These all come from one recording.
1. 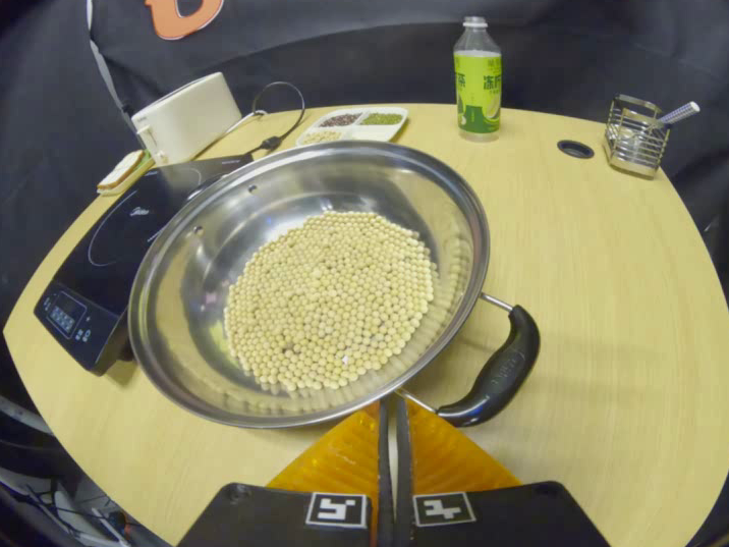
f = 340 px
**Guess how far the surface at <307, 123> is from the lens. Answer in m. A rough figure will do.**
0.56

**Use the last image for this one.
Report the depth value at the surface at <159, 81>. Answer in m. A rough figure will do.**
0.68

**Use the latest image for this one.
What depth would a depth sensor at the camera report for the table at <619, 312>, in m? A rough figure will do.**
0.20

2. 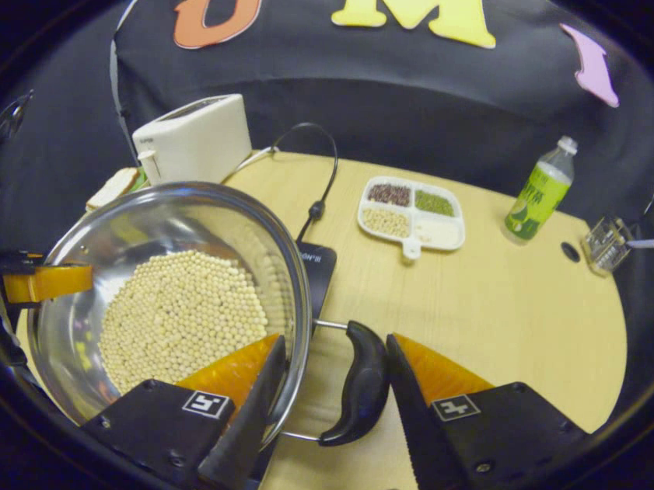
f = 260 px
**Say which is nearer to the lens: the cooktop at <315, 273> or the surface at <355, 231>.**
cooktop at <315, 273>

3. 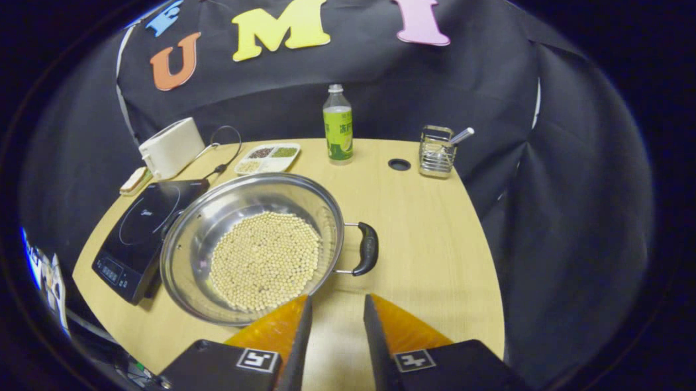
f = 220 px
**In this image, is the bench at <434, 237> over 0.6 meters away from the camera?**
no

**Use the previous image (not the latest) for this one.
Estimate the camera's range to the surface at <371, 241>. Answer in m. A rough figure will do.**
0.33

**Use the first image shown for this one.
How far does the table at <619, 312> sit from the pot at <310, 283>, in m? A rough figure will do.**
0.26

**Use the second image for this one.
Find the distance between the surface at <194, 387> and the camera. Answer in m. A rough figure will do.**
0.08

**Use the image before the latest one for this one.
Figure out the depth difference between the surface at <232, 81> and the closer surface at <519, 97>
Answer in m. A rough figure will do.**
0.13

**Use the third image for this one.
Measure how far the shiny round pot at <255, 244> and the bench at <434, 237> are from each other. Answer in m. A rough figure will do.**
0.29

